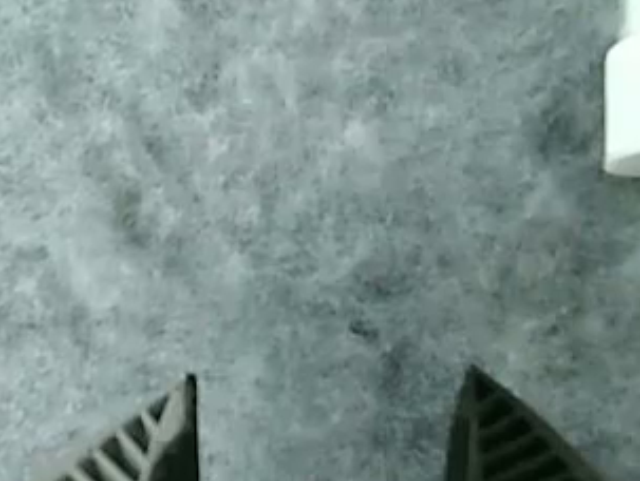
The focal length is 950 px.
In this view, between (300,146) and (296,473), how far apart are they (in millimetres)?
49

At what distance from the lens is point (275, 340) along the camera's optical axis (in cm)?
14.1

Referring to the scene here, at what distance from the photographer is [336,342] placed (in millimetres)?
139

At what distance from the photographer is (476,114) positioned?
0.140 metres

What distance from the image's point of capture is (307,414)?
13.9 centimetres

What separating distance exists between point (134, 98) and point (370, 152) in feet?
0.125

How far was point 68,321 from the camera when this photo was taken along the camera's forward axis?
147 mm

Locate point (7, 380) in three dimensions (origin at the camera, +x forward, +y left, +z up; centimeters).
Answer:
(14.7, 4.9, -2.2)

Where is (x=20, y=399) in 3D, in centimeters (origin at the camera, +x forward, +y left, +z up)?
(14.6, 4.7, -2.5)

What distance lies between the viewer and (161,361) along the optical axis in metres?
0.143

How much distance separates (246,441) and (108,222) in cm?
4.0

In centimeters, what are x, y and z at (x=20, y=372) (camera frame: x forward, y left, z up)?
(14.7, 4.7, -2.1)

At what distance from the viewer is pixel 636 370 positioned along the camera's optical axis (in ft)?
0.434

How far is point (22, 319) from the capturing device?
0.148 meters

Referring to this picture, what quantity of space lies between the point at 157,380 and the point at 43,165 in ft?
0.127

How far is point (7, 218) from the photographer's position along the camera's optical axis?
0.150m

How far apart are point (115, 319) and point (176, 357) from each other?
1.1 centimetres
